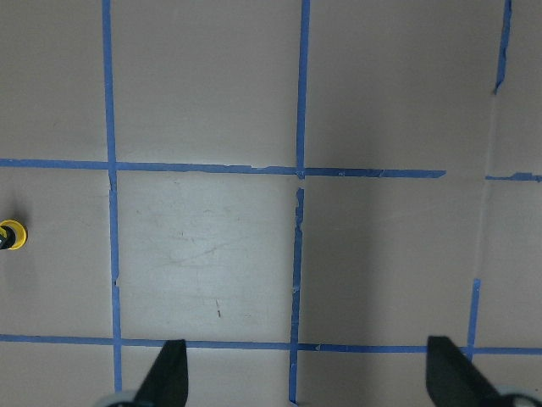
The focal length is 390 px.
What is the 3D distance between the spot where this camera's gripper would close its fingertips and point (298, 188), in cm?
35.1

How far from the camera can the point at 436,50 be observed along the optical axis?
47.7 centimetres

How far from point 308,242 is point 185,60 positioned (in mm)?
276

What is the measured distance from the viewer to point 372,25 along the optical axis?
1.550 ft

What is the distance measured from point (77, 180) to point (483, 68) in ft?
1.73

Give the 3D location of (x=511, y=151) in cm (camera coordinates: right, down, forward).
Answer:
(29.9, -6.5, 49.5)

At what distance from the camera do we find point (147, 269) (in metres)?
0.52

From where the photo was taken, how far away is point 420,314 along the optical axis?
1.730ft

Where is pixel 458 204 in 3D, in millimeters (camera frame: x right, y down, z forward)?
(237, 2, 505)

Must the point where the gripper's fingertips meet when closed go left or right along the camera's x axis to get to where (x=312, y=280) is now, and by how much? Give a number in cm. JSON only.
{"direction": "right", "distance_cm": 3.8}

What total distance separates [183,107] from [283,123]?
0.13 m

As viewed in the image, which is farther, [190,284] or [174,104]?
[190,284]

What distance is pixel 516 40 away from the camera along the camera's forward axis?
1.556 ft

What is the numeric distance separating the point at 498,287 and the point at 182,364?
510mm

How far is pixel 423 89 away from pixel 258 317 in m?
0.36

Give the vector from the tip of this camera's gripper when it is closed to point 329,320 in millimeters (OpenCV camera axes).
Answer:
(61, 99, 368)

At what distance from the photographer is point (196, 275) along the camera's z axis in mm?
519

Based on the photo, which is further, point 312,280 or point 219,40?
point 312,280

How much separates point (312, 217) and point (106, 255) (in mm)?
275

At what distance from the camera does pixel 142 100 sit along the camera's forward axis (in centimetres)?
48.6

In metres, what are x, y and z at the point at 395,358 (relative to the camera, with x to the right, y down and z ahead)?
(0.165, 0.213, 0.537)

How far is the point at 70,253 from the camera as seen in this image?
515mm

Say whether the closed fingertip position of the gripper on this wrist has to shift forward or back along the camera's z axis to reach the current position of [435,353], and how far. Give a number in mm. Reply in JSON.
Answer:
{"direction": "back", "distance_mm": 24}

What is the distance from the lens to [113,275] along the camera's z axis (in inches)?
20.46
